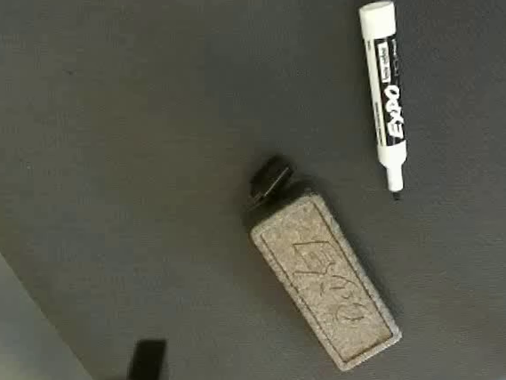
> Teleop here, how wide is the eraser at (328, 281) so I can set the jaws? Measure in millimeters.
49
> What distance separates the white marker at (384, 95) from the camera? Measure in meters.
0.375
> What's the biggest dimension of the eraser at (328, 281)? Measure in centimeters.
14.7
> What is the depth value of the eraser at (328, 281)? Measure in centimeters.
41.1
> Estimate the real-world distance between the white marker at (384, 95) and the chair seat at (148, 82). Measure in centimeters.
13.6
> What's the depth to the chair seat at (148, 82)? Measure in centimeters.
37.6
